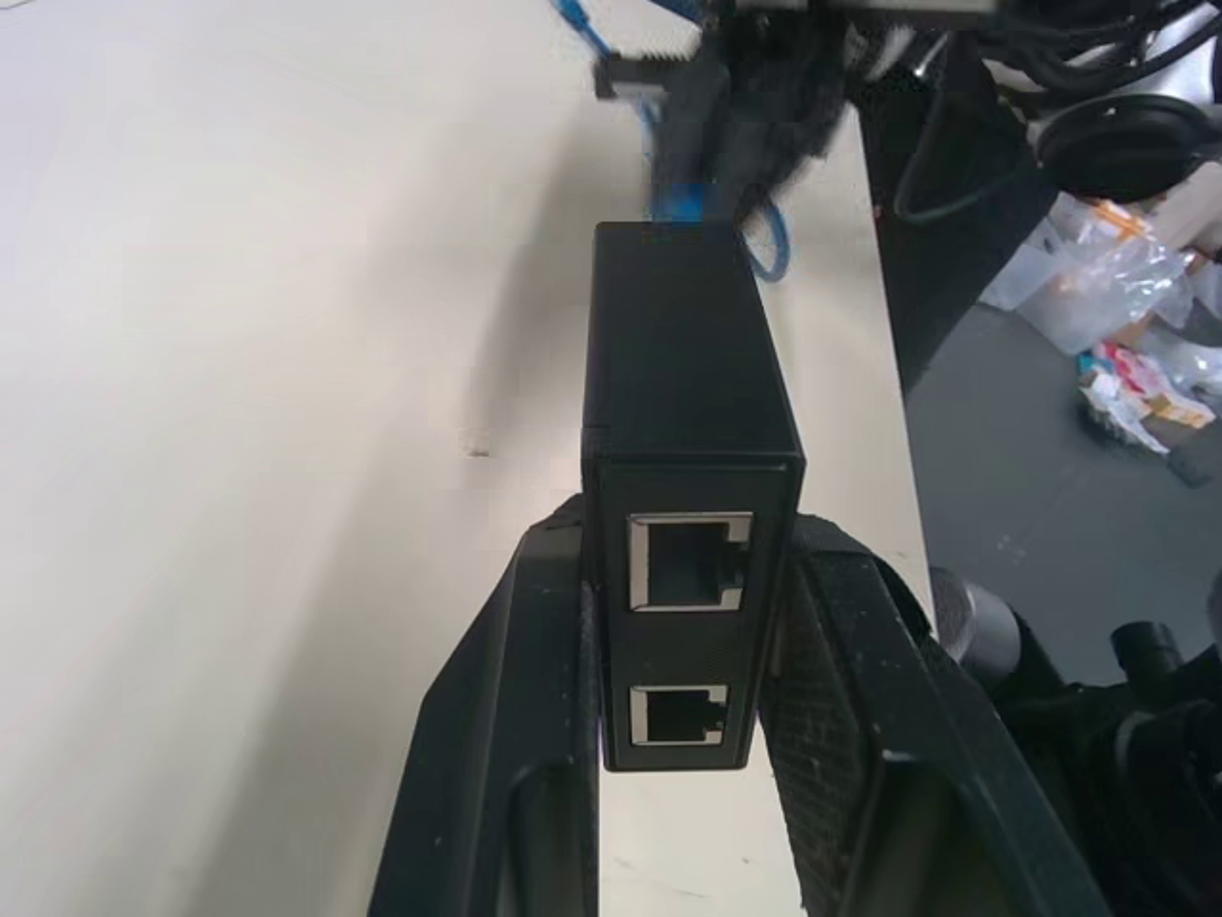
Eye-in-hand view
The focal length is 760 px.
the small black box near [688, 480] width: 2.1 cm
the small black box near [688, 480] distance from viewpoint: 7.2 cm
